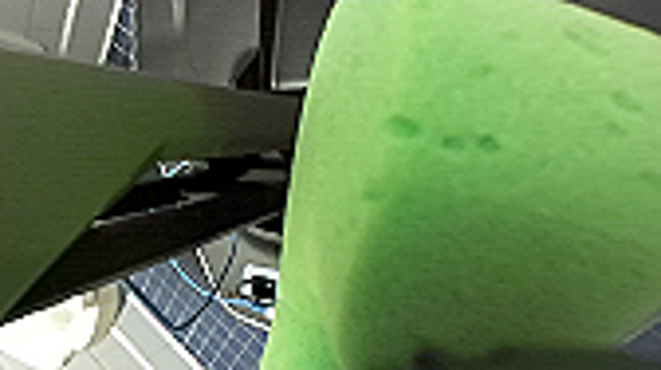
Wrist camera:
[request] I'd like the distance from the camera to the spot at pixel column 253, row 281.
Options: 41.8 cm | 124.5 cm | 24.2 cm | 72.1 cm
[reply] 41.8 cm
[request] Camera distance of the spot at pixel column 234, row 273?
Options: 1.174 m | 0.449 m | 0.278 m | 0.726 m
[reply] 0.449 m
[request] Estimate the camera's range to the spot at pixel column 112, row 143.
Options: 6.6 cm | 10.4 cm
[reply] 10.4 cm
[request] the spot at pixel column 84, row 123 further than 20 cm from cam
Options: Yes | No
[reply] No
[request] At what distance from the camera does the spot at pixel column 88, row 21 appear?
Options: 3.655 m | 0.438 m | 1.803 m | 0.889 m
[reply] 0.889 m
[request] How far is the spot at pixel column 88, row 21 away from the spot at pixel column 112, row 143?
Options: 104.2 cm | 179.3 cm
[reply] 104.2 cm
